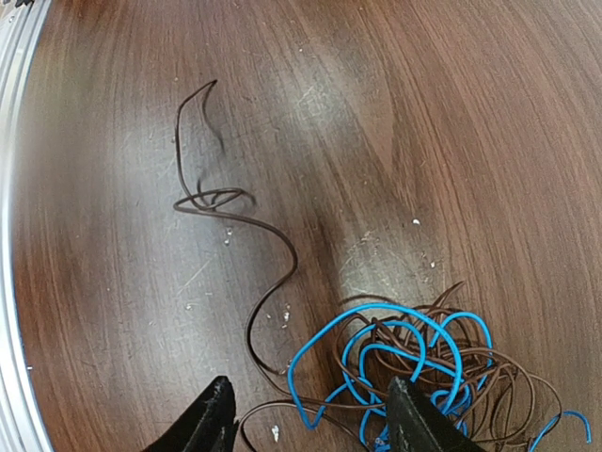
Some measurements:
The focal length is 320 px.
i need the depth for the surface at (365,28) 16.7 centimetres
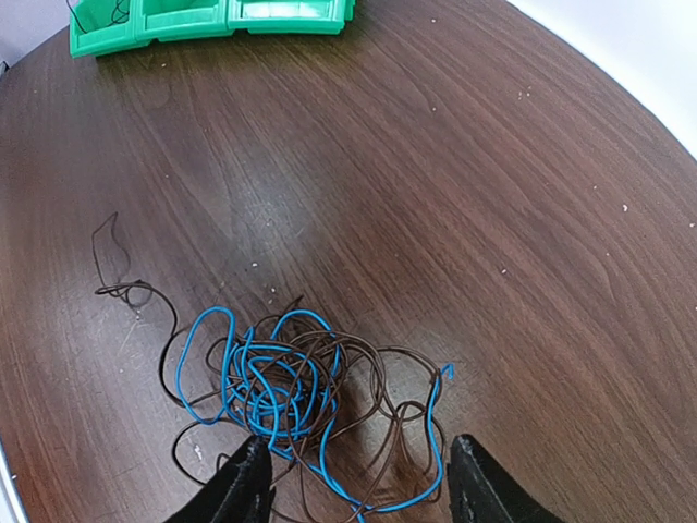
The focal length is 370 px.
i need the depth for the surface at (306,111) 28.9 centimetres
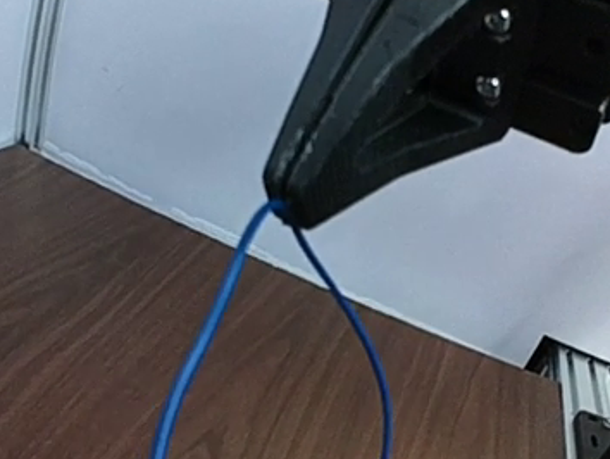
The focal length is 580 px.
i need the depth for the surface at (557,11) 12.8 centimetres
